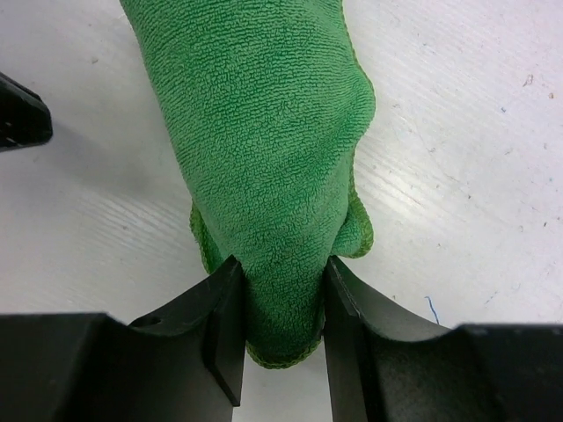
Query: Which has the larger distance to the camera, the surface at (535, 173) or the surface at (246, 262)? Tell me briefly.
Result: Probably the surface at (535, 173).
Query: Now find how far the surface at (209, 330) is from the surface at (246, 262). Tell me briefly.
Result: 40mm
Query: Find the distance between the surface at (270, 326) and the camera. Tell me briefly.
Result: Roughly 121mm.
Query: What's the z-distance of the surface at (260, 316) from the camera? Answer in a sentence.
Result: The surface at (260, 316) sits about 120mm away.
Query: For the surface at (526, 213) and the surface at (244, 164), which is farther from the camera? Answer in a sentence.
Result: The surface at (526, 213) is the farther one.
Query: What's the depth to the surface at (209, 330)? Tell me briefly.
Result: Depth: 78mm.
